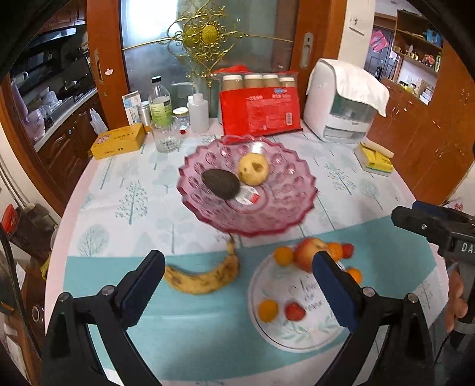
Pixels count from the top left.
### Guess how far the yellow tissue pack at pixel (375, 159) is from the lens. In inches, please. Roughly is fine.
roughly 18 in

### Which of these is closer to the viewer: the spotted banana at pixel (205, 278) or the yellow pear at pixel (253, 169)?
the spotted banana

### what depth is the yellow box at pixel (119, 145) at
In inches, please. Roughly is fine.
roughly 18 in

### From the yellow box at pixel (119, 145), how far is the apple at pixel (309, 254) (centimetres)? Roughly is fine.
roughly 58 cm

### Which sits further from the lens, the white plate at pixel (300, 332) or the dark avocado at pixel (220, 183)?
the dark avocado

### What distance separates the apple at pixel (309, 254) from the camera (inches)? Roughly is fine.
roughly 10 in

